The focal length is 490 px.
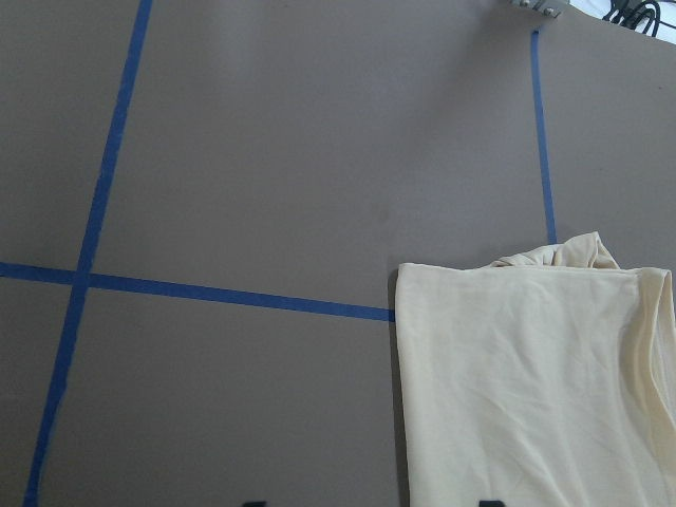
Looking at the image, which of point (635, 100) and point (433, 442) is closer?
point (433, 442)

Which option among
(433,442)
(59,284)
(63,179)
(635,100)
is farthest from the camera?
(635,100)

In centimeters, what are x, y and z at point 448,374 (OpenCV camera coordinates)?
(8.9, 9.6, 39.9)

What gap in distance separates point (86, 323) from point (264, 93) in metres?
0.235

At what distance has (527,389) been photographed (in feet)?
1.363

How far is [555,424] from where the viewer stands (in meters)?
0.413

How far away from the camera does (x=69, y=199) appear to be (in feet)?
1.154

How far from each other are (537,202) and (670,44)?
13.91 inches

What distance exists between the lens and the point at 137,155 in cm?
37.6

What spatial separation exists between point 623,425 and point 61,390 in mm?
452

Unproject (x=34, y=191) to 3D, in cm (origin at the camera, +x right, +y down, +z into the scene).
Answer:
(-21.5, -4.6, 34.6)

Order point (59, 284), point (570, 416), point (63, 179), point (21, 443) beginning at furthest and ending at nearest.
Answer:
point (570, 416) > point (63, 179) > point (59, 284) > point (21, 443)

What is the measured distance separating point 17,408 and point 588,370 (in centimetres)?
44.3

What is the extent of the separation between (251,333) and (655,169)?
0.485m

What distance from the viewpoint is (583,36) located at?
58.0 centimetres

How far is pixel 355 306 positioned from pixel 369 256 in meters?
0.046

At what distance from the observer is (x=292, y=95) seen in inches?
17.09

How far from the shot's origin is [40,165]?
13.88 inches

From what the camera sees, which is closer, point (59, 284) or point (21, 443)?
point (21, 443)

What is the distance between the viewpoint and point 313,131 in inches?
16.93

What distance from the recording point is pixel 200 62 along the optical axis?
16.37 inches

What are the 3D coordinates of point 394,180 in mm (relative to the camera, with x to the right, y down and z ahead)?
(50, -68, 440)
